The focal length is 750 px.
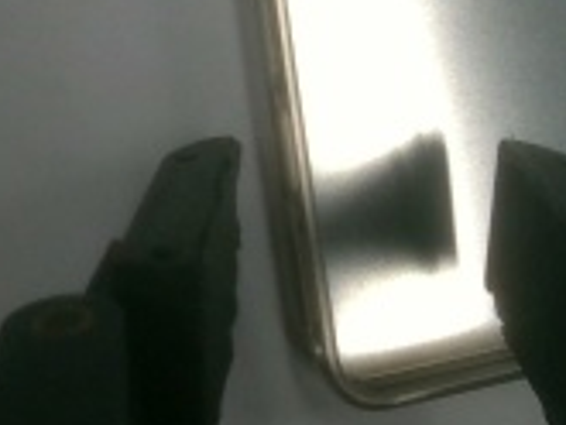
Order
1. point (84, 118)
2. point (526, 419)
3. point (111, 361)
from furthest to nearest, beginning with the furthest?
point (526, 419), point (84, 118), point (111, 361)

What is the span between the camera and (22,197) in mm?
109

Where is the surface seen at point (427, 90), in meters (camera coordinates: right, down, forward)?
(0.023, -0.020, 0.119)

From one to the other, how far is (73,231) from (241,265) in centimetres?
2.6

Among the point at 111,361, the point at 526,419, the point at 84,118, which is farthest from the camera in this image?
the point at 526,419

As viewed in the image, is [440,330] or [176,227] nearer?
[176,227]

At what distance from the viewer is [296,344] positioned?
0.121 meters

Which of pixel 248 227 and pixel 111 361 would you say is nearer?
pixel 111 361

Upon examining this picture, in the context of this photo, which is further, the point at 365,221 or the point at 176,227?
the point at 365,221

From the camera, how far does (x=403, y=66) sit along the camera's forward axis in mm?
117

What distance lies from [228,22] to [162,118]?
0.017 metres

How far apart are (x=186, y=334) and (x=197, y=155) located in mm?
29

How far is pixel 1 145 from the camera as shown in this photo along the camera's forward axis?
10.7cm

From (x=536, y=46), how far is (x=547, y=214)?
5.1 centimetres

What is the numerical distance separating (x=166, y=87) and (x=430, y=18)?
43 mm

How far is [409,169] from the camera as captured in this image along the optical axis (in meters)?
0.120

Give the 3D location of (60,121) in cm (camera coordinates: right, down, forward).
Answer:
(-3.2, -1.3, 10.8)

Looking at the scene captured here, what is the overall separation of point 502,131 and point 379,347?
0.135ft

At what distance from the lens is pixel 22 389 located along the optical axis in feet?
0.188

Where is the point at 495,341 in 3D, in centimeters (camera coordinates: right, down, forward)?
(3.6, 2.2, 12.9)

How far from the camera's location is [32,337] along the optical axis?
0.205 ft

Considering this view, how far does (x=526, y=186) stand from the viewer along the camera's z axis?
0.281 feet

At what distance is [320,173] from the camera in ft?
0.385
